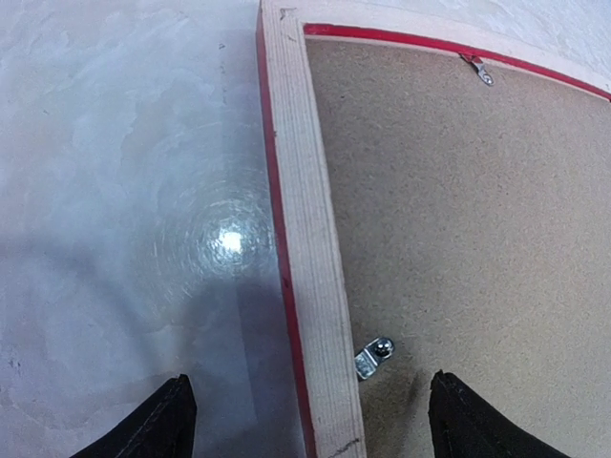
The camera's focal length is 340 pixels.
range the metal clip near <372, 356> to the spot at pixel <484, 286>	5.3 cm
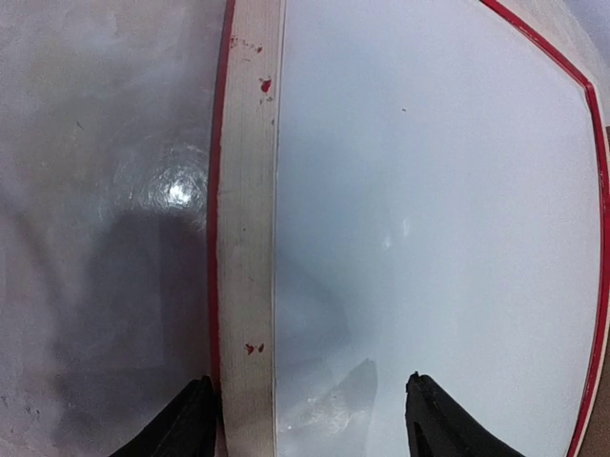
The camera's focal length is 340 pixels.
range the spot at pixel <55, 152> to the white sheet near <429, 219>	14.3 cm
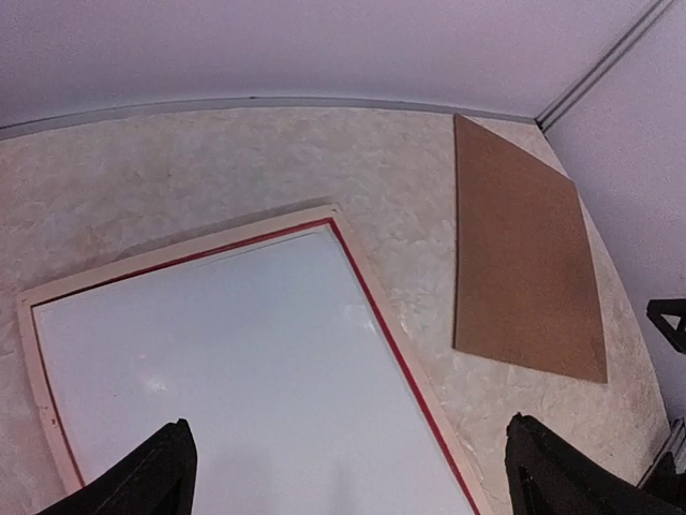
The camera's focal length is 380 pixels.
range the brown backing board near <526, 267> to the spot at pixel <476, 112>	31.7 cm
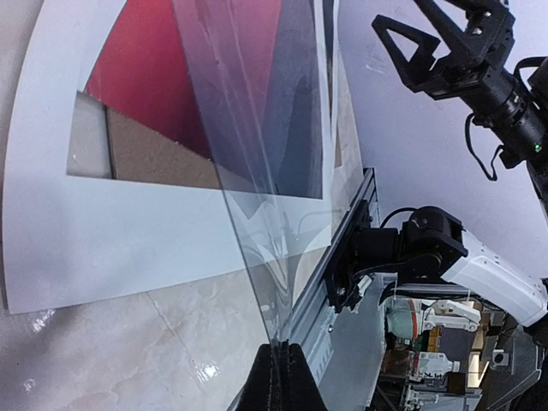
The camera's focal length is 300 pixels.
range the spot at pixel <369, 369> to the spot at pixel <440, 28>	65.0 cm
